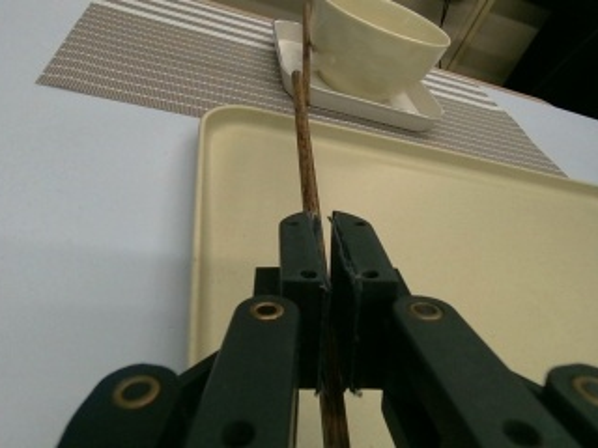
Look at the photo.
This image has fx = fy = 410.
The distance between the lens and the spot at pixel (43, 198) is 0.170 m.
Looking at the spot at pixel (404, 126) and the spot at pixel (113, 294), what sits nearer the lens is the spot at pixel (113, 294).
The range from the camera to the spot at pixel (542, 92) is 1.368 m.
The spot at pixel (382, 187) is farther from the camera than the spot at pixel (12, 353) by 0.142 m.
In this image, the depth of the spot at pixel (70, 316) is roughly 0.137 m.
